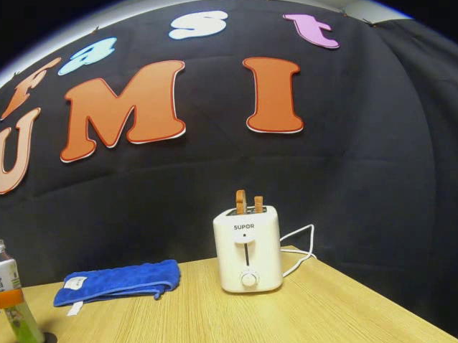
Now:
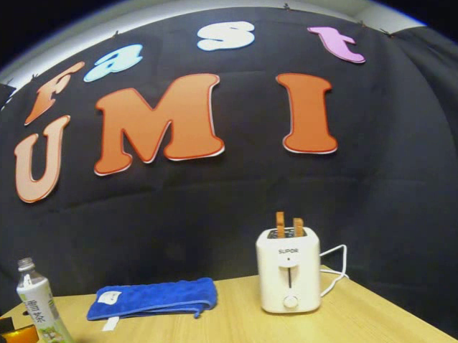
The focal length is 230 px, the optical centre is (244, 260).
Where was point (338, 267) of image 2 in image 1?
[305, 247]
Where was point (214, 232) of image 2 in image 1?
[176, 214]
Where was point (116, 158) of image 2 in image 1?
[81, 145]
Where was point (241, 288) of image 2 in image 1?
[205, 270]
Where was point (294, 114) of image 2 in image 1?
[259, 95]
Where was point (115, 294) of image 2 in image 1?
[81, 279]
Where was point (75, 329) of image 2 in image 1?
[40, 315]
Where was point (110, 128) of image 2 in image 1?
[76, 117]
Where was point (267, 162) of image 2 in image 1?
[230, 143]
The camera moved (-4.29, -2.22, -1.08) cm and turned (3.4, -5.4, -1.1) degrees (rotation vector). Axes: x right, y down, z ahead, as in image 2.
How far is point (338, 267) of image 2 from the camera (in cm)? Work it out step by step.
Same point in image 1: (305, 247)
Lens distortion: too large to triangulate
Estimated depth ~ 73.5 cm
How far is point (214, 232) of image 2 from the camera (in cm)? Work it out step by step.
Same point in image 1: (176, 214)
Lens distortion: too large to triangulate
Estimated depth ~ 66.2 cm
